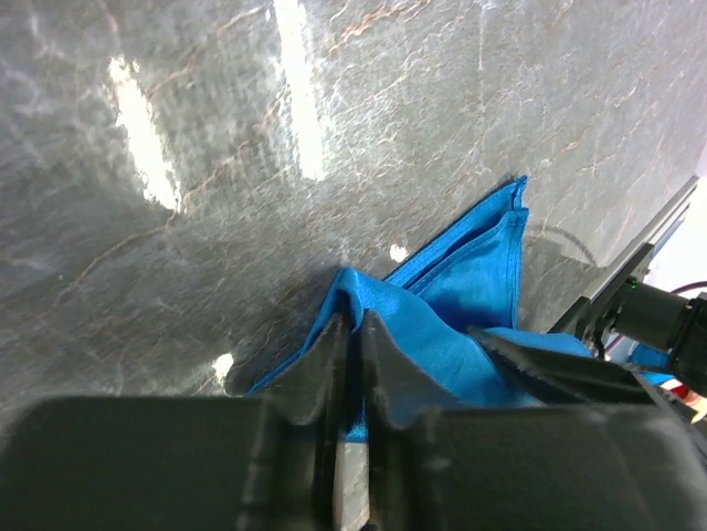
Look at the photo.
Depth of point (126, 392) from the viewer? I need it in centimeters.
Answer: 11.1
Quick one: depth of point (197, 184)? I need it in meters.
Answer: 0.104
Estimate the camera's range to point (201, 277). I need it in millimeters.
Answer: 115
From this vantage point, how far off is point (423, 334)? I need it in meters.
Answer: 0.173
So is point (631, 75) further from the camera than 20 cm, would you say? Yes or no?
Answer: Yes.
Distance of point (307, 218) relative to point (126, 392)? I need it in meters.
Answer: 0.068
